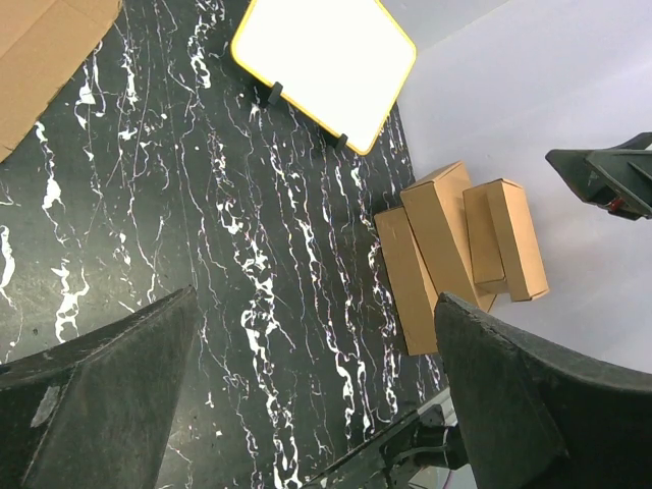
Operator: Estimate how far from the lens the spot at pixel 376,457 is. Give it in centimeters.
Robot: 58.0 cm
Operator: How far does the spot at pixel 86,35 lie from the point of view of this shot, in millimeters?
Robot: 395 mm
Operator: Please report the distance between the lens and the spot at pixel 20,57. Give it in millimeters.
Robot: 347 mm
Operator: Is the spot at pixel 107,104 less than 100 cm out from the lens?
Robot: Yes
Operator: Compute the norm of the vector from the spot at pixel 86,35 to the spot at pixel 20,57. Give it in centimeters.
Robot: 7.3 cm
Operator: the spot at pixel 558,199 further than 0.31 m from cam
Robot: Yes
